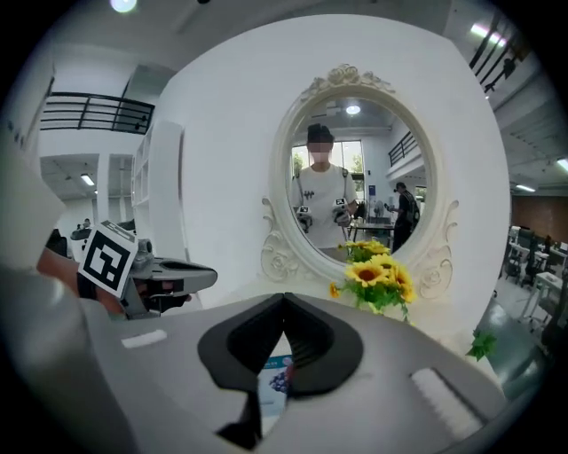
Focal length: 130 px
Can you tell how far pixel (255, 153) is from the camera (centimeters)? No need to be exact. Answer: 51 cm.
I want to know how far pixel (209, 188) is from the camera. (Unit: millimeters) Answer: 746 mm.
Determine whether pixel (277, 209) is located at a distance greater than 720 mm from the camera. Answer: No.
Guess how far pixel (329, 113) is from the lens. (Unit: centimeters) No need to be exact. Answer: 35 cm.
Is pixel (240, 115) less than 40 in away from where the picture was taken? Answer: Yes.
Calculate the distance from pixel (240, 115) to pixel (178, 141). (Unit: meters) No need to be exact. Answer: 0.79 m.
